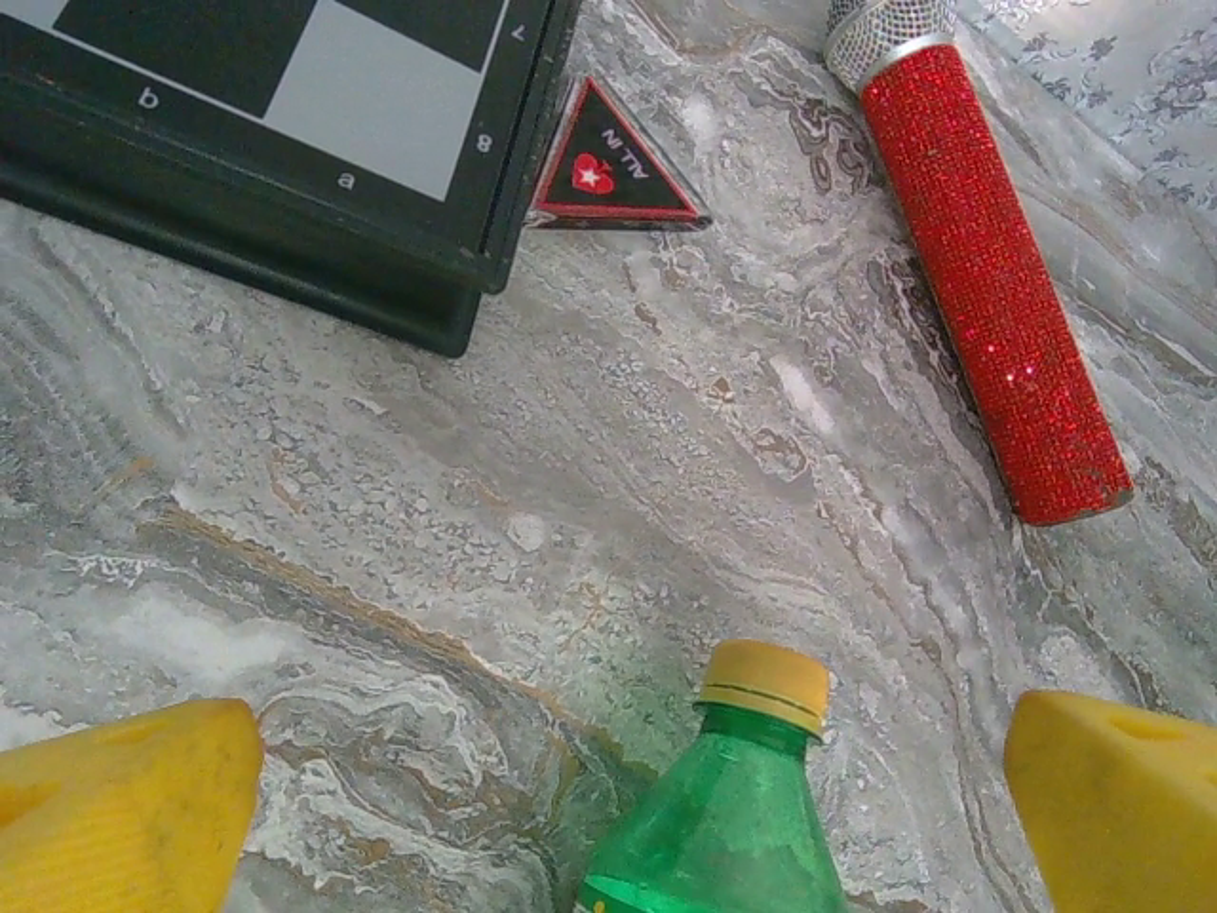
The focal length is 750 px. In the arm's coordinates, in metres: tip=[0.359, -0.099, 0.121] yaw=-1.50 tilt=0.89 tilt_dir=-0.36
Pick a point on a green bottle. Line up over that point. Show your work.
Green bottle: at (725, 837)
Going straight down, the gripper lands at: (431, 728)
Error right in the image ≈ 0.053 m
Error up in the image ≈ -0.021 m
Image right, in the arm's axes = (cos(yaw), sin(yaw)) = (cos(-1.50), sin(-1.50)) = (0.071, -0.997)
Image up, in the arm's axes = (-sin(yaw), cos(yaw)) = (0.997, 0.071)
Move = error right · image right + error up · image up = 0.053 · (0.071, -0.997) + (-0.021) · (0.997, 0.071) = (-0.017, -0.054) m
Goal = tip + move = (0.359, -0.099) + (-0.017, -0.054) = (0.342, -0.153) m
Distance to move = √((-0.017)² + (-0.054)²) = 0.057 m
Lined up before moving (within 0.02 m)? 0.057 ≥ 0.02, so no
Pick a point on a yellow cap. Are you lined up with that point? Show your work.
Yellow cap: at (757, 676)
Going straight down, the gripper lands at: (431, 728)
Error right in the image ≈ 0.066 m
Error up in the image ≈ 0.012 m
Image right, in the arm's axes = (cos(yaw), sin(yaw)) = (cos(-1.50), sin(-1.50)) = (0.071, -0.997)
Image up, in the arm's axes = (-sin(yaw), cos(yaw)) = (0.997, 0.071)
Move = error right · image right + error up · image up = 0.066 · (0.071, -0.997) + 0.012 · (0.997, 0.071) = (0.017, -0.065) m
Goal = tip + move = (0.359, -0.099) + (0.017, -0.065) = (0.376, -0.164) m
Distance to move = √(0.017² + (-0.065)²) = 0.067 m
Lined up (within 0.02 m)? 0.067 ≥ 0.02, so no
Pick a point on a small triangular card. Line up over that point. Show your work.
Small triangular card: at (611, 179)
Going straight down, the gripper lands at: (431, 728)
Error right in the image ≈ 0.040 m
Error up in the image ≈ 0.168 m
Image right, in the arm's axes = (cos(yaw), sin(yaw)) = (cos(-1.50), sin(-1.50)) = (0.071, -0.997)
Image up, in the arm's axes = (-sin(yaw), cos(yaw)) = (0.997, 0.071)
Move = error right · image right + error up · image up = 0.040 · (0.071, -0.997) + 0.168 · (0.997, 0.071) = (0.170, -0.028) m
Goal = tip + move = (0.359, -0.099) + (0.170, -0.028) = (0.529, -0.127) m
Distance to move = √(0.170² + (-0.028)²) = 0.172 m
Lined up before moving (within 0.02 m)? 0.172 ≥ 0.02, so no
